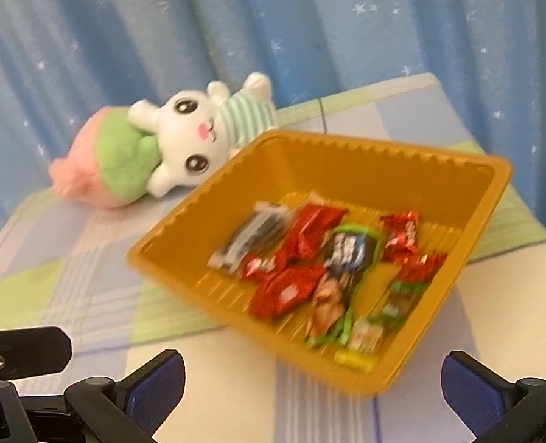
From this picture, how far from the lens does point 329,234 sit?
0.400m

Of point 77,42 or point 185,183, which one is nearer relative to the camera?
point 185,183

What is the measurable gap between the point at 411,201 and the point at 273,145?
166 mm

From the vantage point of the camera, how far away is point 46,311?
1.655 ft

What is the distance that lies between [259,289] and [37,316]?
31.5 cm

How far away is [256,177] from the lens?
18.82 inches

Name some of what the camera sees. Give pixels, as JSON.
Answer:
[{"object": "orange tray", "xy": [473, 217]}]

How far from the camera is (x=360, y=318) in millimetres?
336

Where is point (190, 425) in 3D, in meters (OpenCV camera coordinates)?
(-0.065, 0.154, 0.319)

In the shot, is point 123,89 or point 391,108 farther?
point 123,89

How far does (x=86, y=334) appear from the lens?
0.446 m

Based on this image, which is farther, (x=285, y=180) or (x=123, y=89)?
(x=123, y=89)

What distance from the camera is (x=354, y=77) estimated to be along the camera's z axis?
2.350ft

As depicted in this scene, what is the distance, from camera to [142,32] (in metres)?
0.644

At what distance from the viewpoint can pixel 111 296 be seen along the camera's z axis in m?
0.480

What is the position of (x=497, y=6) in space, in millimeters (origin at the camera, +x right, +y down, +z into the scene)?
(381, -383, 663)

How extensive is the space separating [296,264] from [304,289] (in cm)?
4.5

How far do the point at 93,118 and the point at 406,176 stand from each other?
1.422ft
